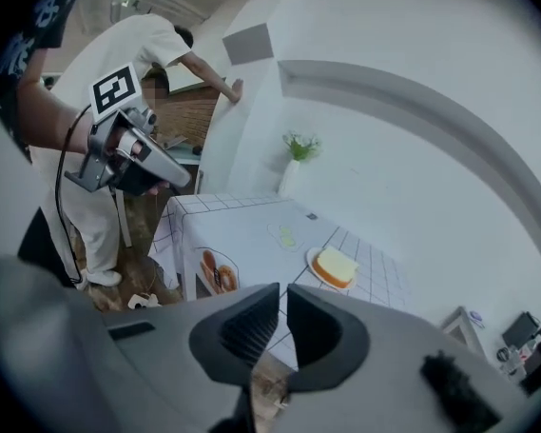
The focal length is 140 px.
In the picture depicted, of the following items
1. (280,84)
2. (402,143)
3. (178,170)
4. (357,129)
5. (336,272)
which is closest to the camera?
(178,170)

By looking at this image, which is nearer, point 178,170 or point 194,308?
point 194,308

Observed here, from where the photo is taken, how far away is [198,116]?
1338mm

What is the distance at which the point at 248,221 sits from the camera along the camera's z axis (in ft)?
1.451

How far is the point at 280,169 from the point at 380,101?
0.650m

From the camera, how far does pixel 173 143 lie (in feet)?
3.176

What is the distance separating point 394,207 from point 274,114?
0.848m

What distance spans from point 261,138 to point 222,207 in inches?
23.47

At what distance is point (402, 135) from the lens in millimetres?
430

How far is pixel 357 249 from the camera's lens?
0.512m

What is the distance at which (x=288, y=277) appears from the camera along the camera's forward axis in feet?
0.972

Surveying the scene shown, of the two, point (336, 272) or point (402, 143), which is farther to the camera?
point (402, 143)

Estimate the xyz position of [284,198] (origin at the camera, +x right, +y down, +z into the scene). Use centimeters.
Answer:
(7.6, -9.7, 76.0)

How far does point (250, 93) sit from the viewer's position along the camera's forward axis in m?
0.654

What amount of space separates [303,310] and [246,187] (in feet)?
3.078

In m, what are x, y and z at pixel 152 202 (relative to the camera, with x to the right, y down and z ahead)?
(-1.397, -0.158, 1.464)

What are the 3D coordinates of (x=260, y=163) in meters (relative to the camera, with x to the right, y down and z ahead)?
(-0.073, -0.352, 0.917)

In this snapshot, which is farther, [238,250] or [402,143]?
[402,143]

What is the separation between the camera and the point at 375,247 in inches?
23.01

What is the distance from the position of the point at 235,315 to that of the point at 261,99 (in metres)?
0.916

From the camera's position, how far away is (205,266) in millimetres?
320

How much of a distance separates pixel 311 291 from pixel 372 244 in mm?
696

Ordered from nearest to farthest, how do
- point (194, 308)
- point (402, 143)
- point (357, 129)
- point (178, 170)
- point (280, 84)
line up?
1. point (194, 308)
2. point (178, 170)
3. point (402, 143)
4. point (357, 129)
5. point (280, 84)
